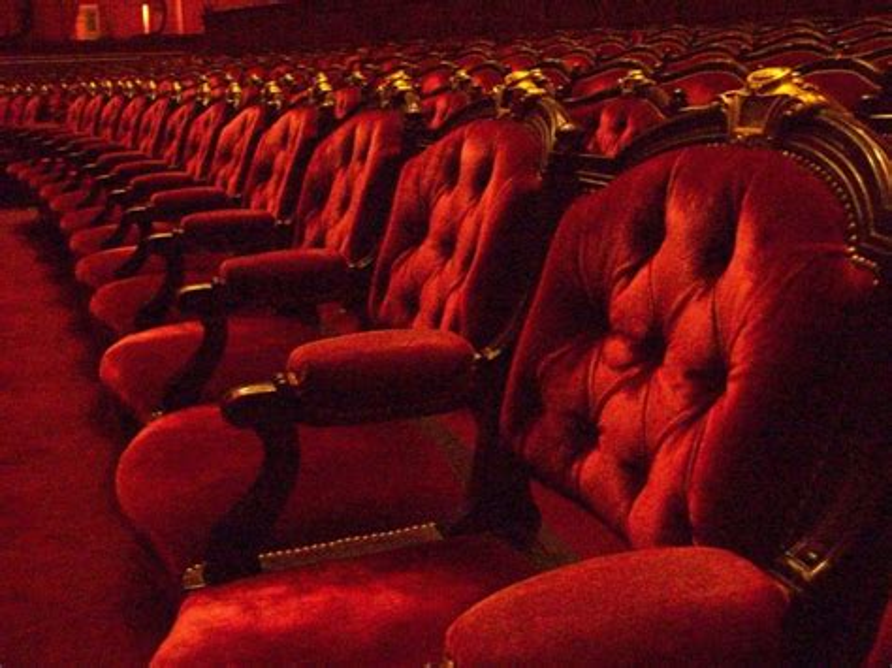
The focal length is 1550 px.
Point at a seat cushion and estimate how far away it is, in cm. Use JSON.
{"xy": [320, 497], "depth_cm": 188.9}
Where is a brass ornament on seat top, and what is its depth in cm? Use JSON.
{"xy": [770, 104], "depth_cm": 153.2}
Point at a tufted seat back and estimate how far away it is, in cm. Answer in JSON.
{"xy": [689, 347], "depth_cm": 154.3}
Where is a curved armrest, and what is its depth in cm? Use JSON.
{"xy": [328, 401], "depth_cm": 177.0}
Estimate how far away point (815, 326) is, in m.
1.411
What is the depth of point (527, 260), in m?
2.005
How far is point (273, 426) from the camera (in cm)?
173.6
